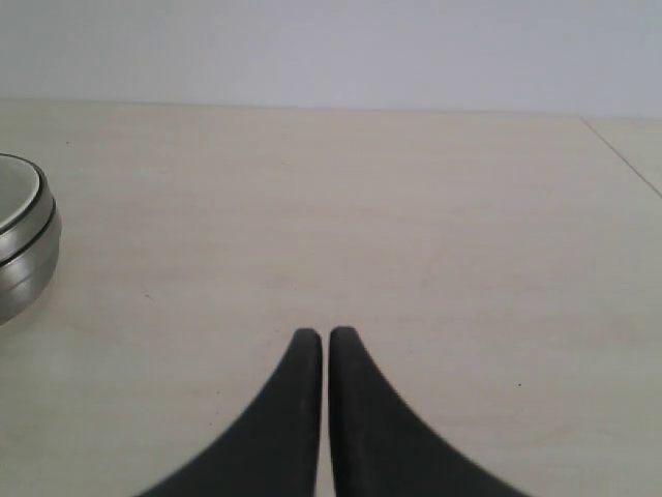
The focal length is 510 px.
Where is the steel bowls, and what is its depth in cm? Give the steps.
Location: (26, 260)
Endpoints: (30, 162), (30, 303)
Size in the image = 303 - 162 = 141 px
Physical size ≈ 9.5 cm
Distance from the camera = focal length · physical size / size in the image = 510 · 9.5 / 141 = 34.4 cm
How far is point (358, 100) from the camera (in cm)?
65.2
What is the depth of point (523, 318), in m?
0.365
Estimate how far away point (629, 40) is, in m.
0.617
